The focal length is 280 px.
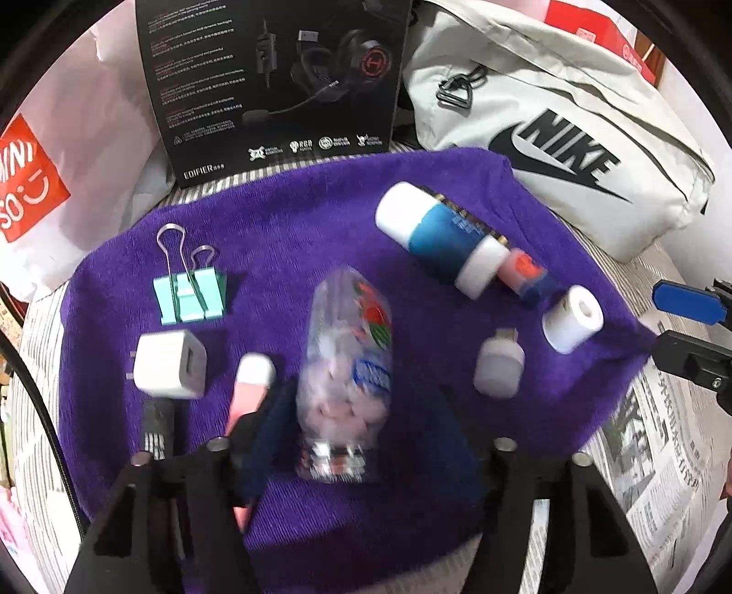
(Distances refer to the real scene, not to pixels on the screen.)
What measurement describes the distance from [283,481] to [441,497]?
7.0 centimetres

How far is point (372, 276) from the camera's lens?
16.1 centimetres

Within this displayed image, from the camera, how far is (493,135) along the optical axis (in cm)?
19.1

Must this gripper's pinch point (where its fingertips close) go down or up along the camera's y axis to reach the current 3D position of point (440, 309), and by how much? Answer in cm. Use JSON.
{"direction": "up", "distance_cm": 3.9}

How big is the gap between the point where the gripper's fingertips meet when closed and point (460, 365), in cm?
5.2

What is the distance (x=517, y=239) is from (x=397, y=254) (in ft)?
0.333

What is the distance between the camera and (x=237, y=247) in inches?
6.51

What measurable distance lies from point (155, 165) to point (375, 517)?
30.2 centimetres

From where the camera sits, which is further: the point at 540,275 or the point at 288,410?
the point at 540,275

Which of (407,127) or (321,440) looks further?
(407,127)

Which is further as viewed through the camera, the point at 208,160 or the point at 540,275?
the point at 208,160

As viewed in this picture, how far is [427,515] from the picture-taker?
0.325 ft

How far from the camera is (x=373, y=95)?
0.189 m

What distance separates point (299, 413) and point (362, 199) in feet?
0.494

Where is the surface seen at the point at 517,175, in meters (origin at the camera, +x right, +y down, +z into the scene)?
(0.144, -0.131, 0.207)

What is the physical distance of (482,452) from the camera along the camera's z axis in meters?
0.071

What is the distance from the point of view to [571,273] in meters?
0.156

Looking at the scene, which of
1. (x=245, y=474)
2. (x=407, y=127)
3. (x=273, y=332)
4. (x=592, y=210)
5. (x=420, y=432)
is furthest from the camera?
(x=407, y=127)

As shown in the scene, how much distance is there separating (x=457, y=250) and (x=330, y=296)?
0.241 ft

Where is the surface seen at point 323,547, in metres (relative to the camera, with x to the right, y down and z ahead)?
(-0.017, 0.098, 0.090)

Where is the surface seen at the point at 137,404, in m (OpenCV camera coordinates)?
(-0.122, 0.047, 0.112)

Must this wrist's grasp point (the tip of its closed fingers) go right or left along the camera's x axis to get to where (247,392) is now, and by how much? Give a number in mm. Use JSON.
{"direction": "left", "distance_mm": 49}

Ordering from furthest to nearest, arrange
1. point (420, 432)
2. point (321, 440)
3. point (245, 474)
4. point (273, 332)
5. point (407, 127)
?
point (407, 127), point (273, 332), point (420, 432), point (321, 440), point (245, 474)

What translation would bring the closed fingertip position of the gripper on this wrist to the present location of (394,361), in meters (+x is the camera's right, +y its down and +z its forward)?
(0.016, -0.013, 0.006)

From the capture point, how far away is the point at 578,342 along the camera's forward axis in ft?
0.435

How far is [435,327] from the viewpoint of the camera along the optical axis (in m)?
0.147

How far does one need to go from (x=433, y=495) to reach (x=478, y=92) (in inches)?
11.76
